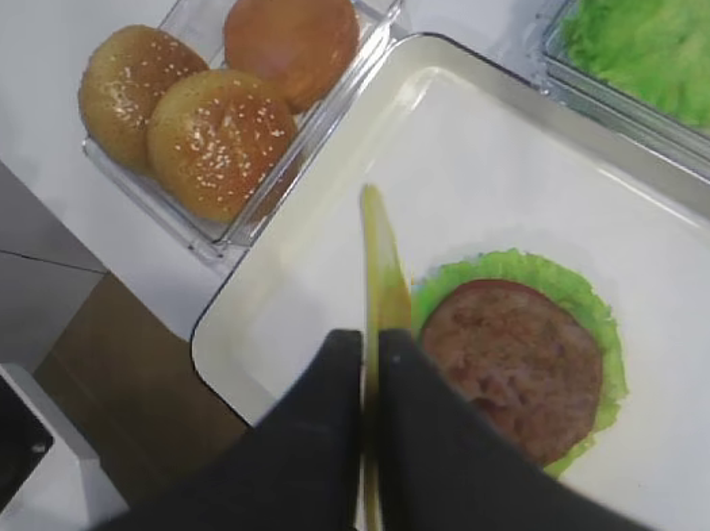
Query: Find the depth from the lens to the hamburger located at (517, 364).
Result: 0.320 m
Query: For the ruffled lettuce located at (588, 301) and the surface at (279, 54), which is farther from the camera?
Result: The surface at (279, 54)
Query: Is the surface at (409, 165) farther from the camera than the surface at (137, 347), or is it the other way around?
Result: The surface at (137, 347)
